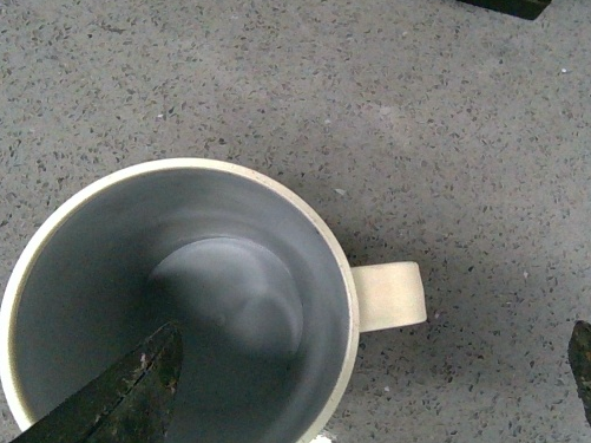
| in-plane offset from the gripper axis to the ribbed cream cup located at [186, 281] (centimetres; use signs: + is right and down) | [-6.9, 5.0] |
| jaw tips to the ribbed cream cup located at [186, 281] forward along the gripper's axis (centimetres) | 8.6 |
